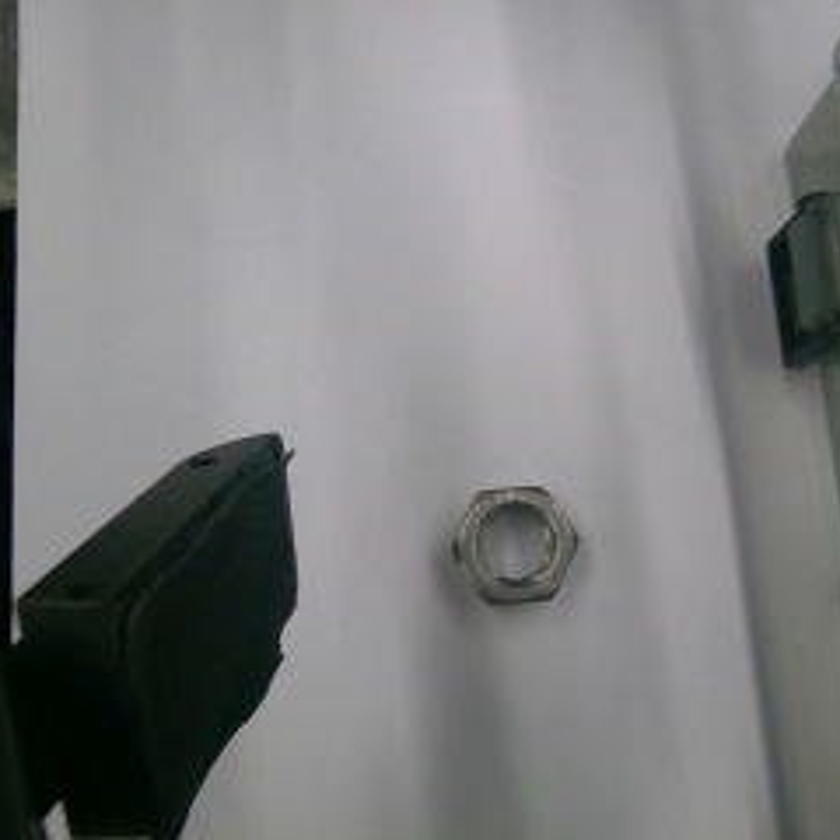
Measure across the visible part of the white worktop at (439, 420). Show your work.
Physical size ≈ 16.2 cm
Opposite edges: (19, 420), (824, 420)
Size in the image = 824 - 19 = 805 px
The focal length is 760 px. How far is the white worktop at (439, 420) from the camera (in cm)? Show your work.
Distance = focal length · physical size / size in the image = 760 · 16.2 / 805 = 15.3 cm
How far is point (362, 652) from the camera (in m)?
0.15
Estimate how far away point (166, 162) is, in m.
0.16
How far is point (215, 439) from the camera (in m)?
0.15
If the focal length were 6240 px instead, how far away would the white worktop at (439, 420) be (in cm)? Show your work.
Distance = focal length · physical size / size in the image = 6240 · 16.2 / 805 = 125.6 cm
